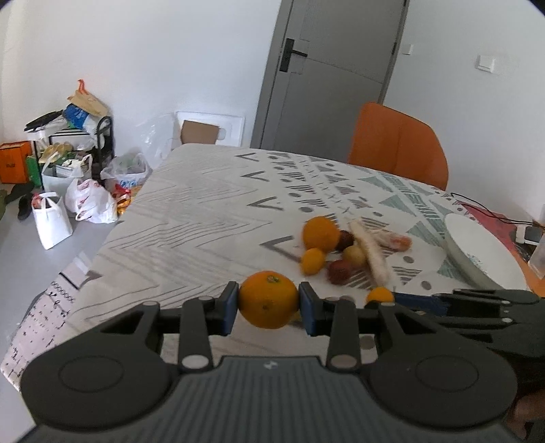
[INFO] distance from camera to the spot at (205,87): 140.3cm
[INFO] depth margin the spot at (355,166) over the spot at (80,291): 38.6cm
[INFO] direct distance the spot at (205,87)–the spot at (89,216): 104.5cm
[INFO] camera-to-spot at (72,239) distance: 106.5cm
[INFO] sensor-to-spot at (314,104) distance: 155.2cm
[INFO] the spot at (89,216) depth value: 112.9cm
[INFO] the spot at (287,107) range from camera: 154.7cm
